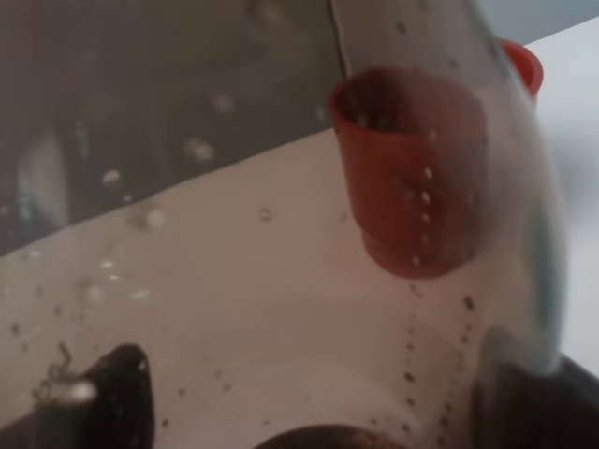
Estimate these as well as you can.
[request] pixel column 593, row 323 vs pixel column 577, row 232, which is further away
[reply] pixel column 577, row 232
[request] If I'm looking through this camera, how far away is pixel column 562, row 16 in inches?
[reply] 16.5 inches
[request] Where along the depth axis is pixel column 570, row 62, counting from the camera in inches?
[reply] 15.0 inches
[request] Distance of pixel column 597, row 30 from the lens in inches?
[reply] 16.2 inches
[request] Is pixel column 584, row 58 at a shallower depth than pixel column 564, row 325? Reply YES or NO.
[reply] NO
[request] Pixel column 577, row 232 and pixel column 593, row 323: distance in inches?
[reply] 2.1 inches
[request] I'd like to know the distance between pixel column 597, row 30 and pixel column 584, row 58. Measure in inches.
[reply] 1.8 inches
